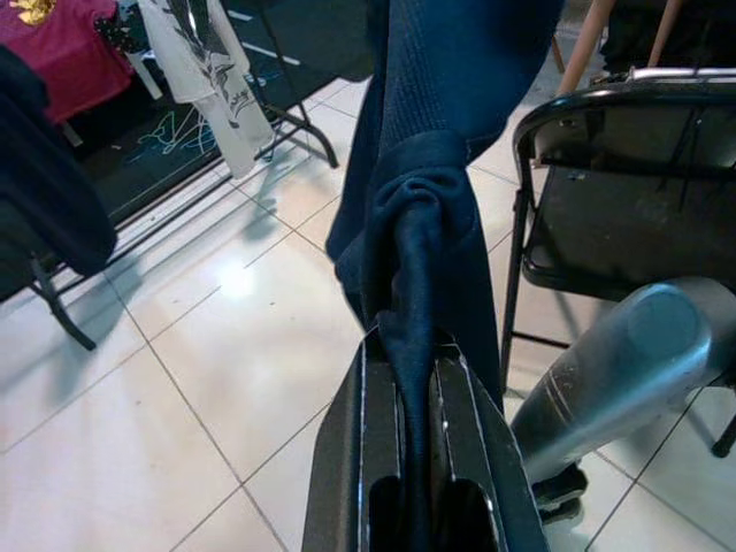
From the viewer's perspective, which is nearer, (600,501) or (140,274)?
(600,501)

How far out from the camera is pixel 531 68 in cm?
13.9

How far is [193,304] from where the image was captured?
132.2 centimetres

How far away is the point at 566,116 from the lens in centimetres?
54.5

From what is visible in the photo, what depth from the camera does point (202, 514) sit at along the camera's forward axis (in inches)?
36.02

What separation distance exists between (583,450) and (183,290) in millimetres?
1178

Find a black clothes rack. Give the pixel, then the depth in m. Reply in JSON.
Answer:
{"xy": [311, 131], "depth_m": 1.514}

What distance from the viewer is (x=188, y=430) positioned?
104.7 cm

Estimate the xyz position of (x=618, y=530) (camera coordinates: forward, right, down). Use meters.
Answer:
(0.773, 0.416, 0.433)

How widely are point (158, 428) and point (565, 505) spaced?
2.838ft

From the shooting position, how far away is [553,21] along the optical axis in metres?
0.138

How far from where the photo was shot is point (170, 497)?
94.8 cm

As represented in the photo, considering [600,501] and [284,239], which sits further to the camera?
[284,239]

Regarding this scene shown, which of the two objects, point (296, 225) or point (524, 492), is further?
point (296, 225)

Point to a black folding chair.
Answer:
(621, 183)

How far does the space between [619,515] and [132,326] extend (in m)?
1.241

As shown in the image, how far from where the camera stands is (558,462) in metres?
0.518

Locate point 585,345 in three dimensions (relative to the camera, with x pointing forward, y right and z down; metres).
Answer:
(0.445, 0.208, 0.070)

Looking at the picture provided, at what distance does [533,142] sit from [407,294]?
599 millimetres
